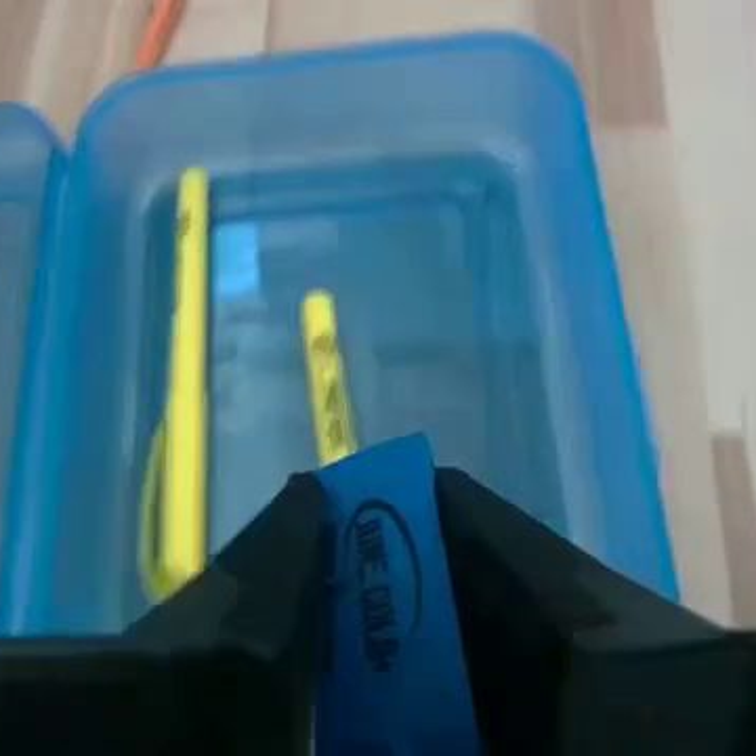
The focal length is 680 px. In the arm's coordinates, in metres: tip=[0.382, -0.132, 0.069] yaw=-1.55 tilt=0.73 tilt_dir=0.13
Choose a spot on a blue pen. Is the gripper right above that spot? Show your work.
Blue pen: at (381, 574)
Spot straight below the gripper: (373, 503)
Error right in the image ~ 0.001 m
Error up in the image ~ -0.013 m
Image right, in the arm's axes = (cos(yaw), sin(yaw)) = (cos(-1.55), sin(-1.55)) = (0.021, -1.000)
Image up, in the arm's axes = (-sin(yaw), cos(yaw)) = (1.000, 0.021)
Move = error right * image right + error up * image up = 0.001 * (0.021, -1.000) + (-0.013) * (1.000, 0.021) = (-0.013, -0.001) m
Goal = tip + move = (0.382, -0.132) + (-0.013, -0.001) = (0.369, -0.133) m
Distance to move = sqrt((-0.013)**2 + (-0.001)**2) = 0.013 m
Lined up (within 0.02 m)? 0.013 < 0.02, so yes
